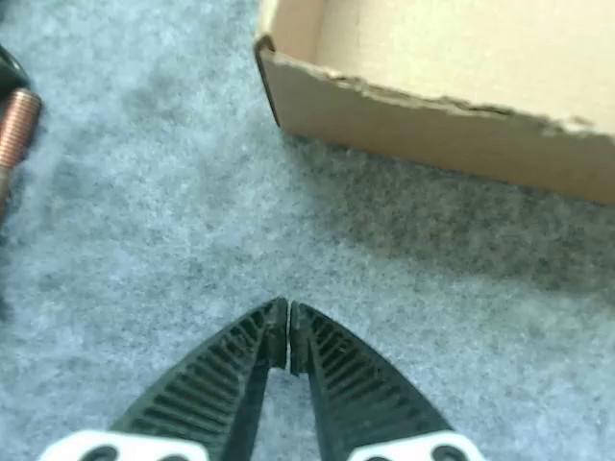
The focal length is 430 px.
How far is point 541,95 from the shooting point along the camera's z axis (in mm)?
144

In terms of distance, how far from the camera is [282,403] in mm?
131

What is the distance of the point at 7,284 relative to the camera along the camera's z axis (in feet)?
0.450

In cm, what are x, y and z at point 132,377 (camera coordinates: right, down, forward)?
(-5.7, 4.5, 13.3)

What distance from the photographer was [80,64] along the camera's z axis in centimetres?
14.8

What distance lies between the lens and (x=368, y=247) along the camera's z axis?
13.7 cm

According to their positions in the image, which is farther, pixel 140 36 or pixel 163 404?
pixel 140 36

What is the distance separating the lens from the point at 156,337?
134mm

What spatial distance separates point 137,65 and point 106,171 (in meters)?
0.038

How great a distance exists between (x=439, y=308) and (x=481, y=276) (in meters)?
0.017

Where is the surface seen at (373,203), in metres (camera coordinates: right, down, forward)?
(0.018, -0.009, 0.139)

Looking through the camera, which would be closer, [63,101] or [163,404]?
[163,404]

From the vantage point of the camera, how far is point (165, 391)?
3.57 inches

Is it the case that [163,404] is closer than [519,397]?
Yes

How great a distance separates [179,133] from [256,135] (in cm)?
2.5

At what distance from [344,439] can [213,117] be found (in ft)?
0.353

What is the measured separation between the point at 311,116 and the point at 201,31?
59 millimetres

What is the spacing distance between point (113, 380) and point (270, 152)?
8.6 cm

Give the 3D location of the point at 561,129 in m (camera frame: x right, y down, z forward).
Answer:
(0.052, -0.022, 0.092)

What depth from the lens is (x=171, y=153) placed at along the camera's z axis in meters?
0.143

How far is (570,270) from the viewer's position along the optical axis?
0.136m
